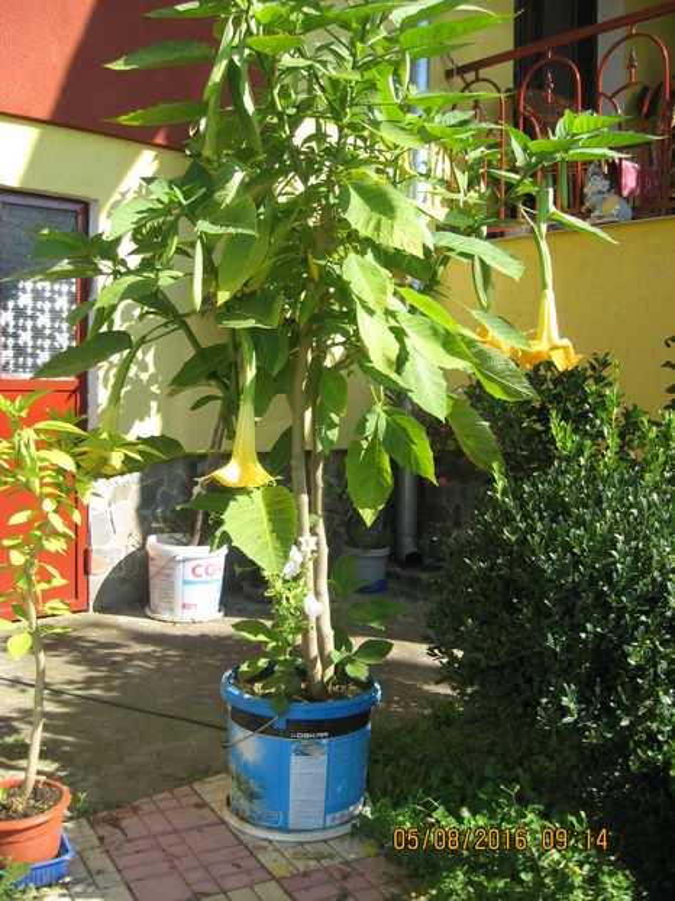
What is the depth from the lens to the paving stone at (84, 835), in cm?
353.7
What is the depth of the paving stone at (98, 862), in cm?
336.1
